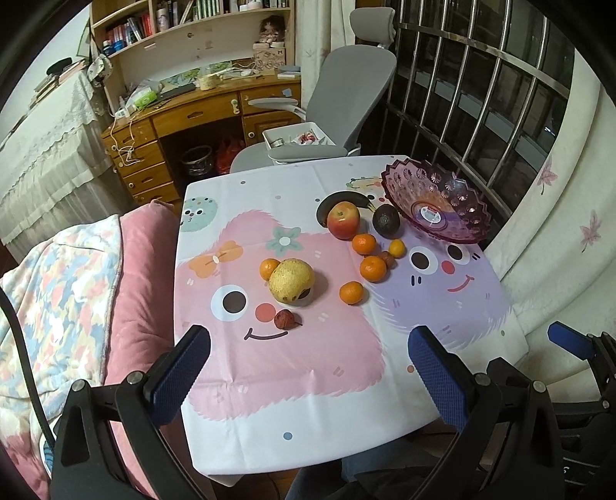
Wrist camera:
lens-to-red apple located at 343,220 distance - 422 millimetres
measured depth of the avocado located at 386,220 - 428 millimetres
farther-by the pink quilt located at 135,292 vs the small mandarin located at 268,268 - 146 millimetres
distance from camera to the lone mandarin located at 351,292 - 364 millimetres
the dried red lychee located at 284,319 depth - 342 millimetres
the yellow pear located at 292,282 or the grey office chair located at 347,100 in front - the yellow pear
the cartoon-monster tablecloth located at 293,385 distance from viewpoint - 312 millimetres
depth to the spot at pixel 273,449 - 256 millimetres
